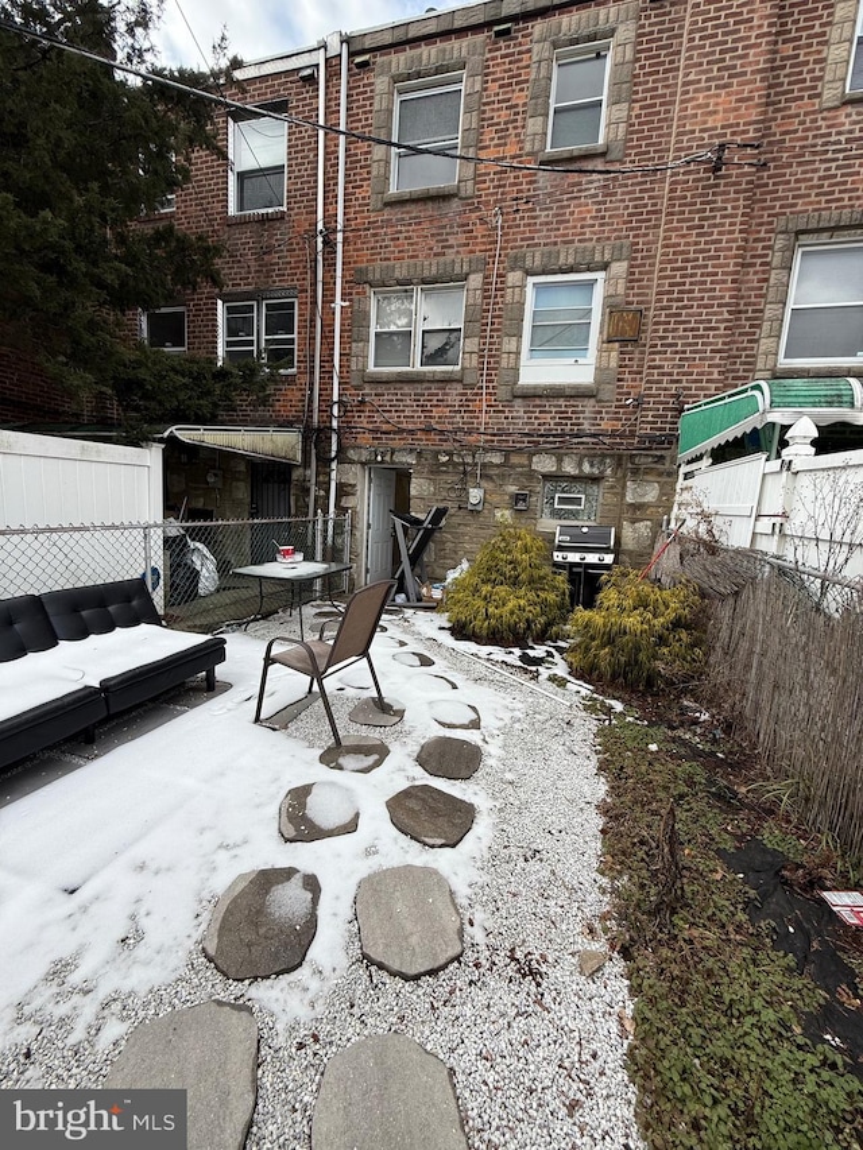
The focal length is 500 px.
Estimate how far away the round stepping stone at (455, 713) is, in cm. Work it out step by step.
Edge pixels: (430, 712), (480, 717)
Physical size ≈ 36.8 cm
Size in pixels = √((480 - 430)² + (717 - 712)²) = 50 px
Depth = focal length · physical size / size in pixels = 500 · 36.8 / 50 = 368.0 cm
